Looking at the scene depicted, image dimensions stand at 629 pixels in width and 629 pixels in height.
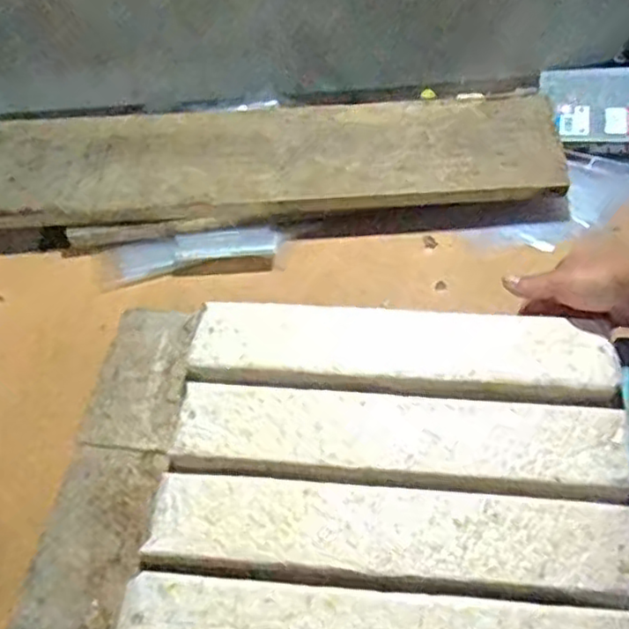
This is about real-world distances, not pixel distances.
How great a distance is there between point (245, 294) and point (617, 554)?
18.89 inches

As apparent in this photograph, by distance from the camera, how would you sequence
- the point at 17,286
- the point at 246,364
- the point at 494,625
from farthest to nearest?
the point at 17,286
the point at 246,364
the point at 494,625

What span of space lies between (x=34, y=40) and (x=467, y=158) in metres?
0.530

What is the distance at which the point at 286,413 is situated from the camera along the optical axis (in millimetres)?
570

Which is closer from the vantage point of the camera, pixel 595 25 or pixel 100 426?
pixel 100 426

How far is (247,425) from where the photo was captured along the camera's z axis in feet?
1.868

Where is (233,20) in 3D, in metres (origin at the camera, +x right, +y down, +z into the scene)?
(-0.091, -0.341, 0.820)

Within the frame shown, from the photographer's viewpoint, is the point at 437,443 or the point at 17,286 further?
the point at 17,286

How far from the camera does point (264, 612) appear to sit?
1.590 ft

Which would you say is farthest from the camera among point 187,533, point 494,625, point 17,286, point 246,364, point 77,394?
point 17,286

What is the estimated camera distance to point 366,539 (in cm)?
50.1

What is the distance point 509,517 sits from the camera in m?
0.501

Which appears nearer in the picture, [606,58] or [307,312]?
[307,312]

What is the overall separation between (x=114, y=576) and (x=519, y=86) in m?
0.772

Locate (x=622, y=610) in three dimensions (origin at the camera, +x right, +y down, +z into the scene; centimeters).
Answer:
(21.5, 20.8, 45.5)

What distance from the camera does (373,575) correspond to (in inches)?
19.22

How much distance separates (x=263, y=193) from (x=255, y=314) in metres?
0.210

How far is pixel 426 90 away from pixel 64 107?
0.473 meters

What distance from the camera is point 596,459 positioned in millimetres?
520

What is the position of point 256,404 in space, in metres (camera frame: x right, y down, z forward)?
(-0.047, 0.076, 0.579)

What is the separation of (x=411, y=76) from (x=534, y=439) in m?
0.551

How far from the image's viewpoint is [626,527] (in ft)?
1.598

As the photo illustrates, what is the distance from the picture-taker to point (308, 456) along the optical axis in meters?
0.550
